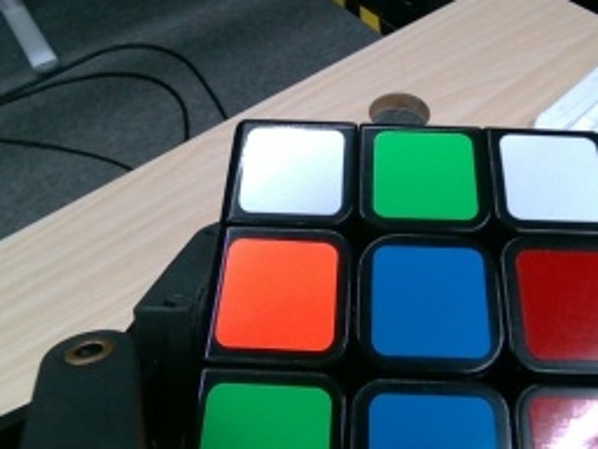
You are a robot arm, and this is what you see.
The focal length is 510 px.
Camera-wise, the puzzle cube near (426, 309) or the surface at (5, 244), which is closer? Use a full sentence.
Weighing the puzzle cube near (426, 309) against the surface at (5, 244) for camera distance, the nearer is the puzzle cube near (426, 309).
Camera-wise, the surface at (248, 136) or the surface at (594, 83), which is closer? Use a full sentence.
Weighing the surface at (248, 136) against the surface at (594, 83) for camera distance, the nearer is the surface at (248, 136).
Camera-wise, the surface at (47, 300) or the surface at (536, 323), which is closer? Use a full sentence.
Weighing the surface at (47, 300) against the surface at (536, 323) for camera distance, the nearer is the surface at (536, 323).
Camera-wise, the surface at (461, 337) or the surface at (8, 155), which is closer? Use a full sentence.
Weighing the surface at (461, 337) against the surface at (8, 155) for camera distance, the nearer is the surface at (461, 337).
Let me check the distance from the puzzle cube near (426, 309) to the surface at (594, 83). Answer in inches. Use a full sentence.
Going straight from the puzzle cube near (426, 309) to the surface at (594, 83) covers 16.6 in.
